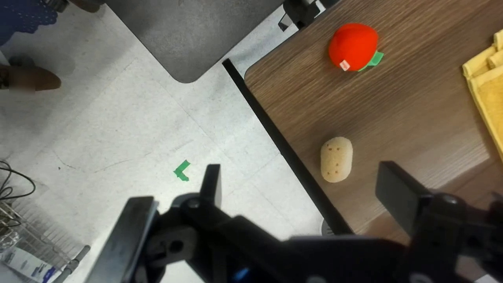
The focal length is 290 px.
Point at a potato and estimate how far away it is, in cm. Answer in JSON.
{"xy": [336, 159], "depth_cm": 35.3}
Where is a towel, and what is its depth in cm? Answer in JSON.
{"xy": [491, 89], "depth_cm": 36.0}
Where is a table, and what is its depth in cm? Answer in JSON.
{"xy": [416, 105], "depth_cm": 37.3}
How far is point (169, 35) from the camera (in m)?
0.281
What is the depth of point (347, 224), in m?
0.413
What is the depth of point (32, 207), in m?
1.149
